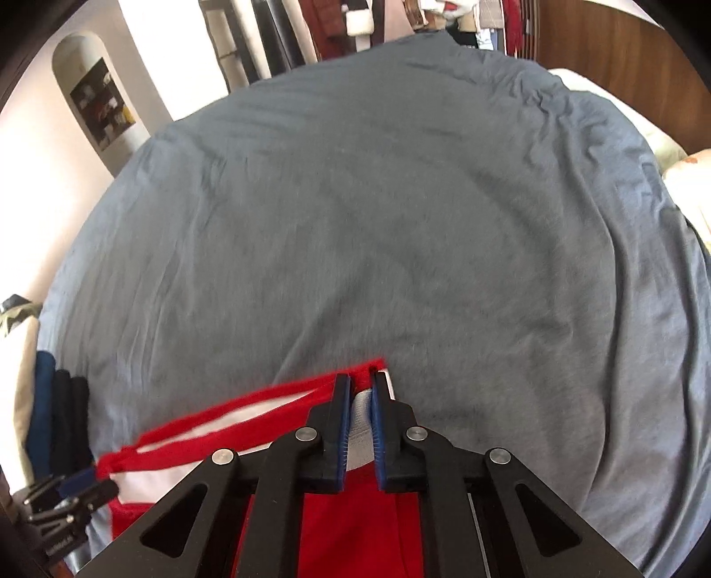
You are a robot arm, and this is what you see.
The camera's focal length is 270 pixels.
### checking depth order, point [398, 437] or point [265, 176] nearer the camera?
point [398, 437]

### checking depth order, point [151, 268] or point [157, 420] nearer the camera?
point [157, 420]

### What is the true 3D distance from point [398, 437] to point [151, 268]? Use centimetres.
37.5 cm

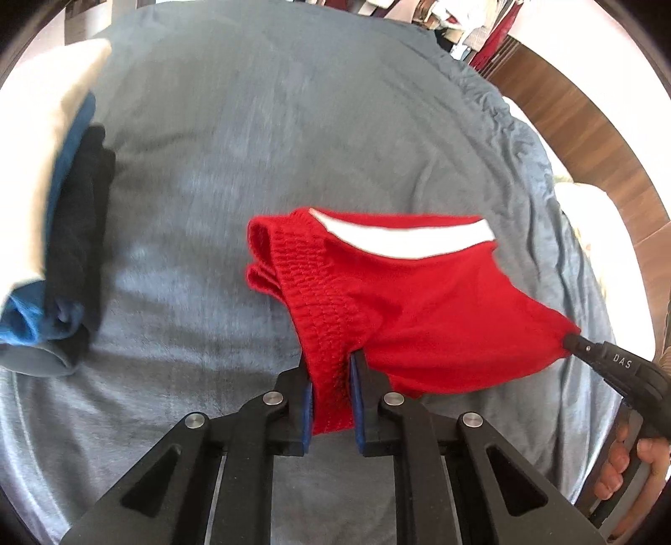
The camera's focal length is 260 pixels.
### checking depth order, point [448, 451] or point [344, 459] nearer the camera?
point [448, 451]

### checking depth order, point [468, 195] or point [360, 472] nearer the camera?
point [360, 472]

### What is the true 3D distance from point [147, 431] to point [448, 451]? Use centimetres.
17.0 cm

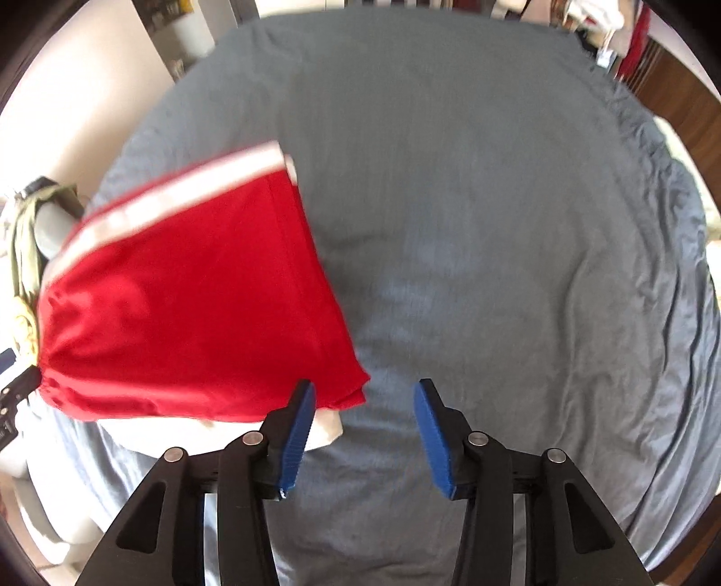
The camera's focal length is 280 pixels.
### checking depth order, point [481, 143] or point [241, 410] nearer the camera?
point [241, 410]

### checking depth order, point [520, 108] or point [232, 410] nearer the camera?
point [232, 410]

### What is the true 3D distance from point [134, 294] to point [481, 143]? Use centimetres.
45.5 cm

